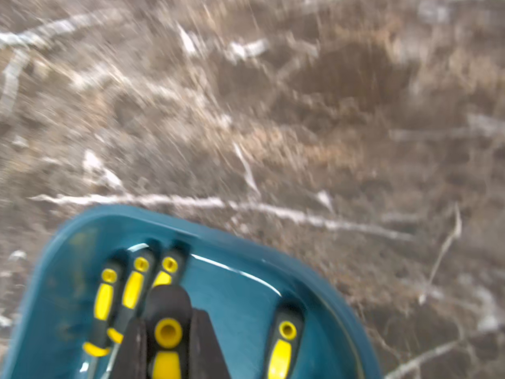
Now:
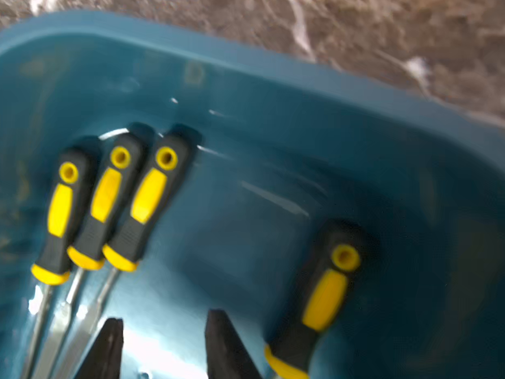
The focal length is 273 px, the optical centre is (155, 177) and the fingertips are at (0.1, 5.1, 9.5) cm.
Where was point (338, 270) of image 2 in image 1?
[284, 340]
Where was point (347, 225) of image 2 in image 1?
[288, 307]
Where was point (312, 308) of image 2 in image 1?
[272, 369]
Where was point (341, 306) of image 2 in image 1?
[291, 366]
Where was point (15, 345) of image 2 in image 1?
out of view
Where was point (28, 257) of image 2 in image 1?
[81, 336]
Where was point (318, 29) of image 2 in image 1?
[259, 175]
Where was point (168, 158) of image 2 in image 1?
[171, 264]
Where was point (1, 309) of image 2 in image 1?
[61, 377]
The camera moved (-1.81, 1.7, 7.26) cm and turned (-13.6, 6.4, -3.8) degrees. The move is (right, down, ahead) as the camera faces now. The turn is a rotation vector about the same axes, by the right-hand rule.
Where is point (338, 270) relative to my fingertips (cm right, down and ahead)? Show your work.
Same point in image 1: (284, 340)
Lens distortion: small
Without the rotation = (284, 340) rotated by (13.6, -6.4, 3.8) degrees = (230, 263)
Parallax in x = 230 - 338 = -108 px
Pixels from centre = 230 - 155 = 75 px
Depth = (focal length * move right - pixels from centre * move ahead) / parallax = (273 * (-1.81) - 75 * 7.26) / (-108) = (-494.13 - 544.5) / (-108) = -1038.63 / (-108) = 9.6 cm
Right of the camera: about 6.4 cm
Down from the camera: about 3.0 cm
From the fingertips = (right, down, depth) - fingertips = (6.4, 3.0, 9.6) - (0.1, 5.1, 9.5) = (6.3, -2.1, 0.1) cm
Between the fingers? no
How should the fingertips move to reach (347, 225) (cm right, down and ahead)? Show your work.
Same point in image 1: (288, 307)
Lens distortion: small
Without the rotation = (288, 307) rotated by (13.6, -6.4, 3.8) degrees = (238, 237)
Parallax in x = 238 - 347 = -109 px
Pixels from centre = 238 - 155 = 83 px
Depth = (focal length * move right - pixels from centre * move ahead) / parallax = (273 * (-1.81) - 83 * 7.26) / (-109) = (-494.13 - 602.58) / (-109) = -1096.71 / (-109) = 10.1 cm
Right of the camera: about 7.1 cm
Down from the camera: about 1.6 cm
From the fingertips = (right, down, depth) - fingertips = (7.1, 1.6, 10.1) - (0.1, 5.1, 9.5) = (7.0, -3.5, 0.6) cm
Between the fingers? no
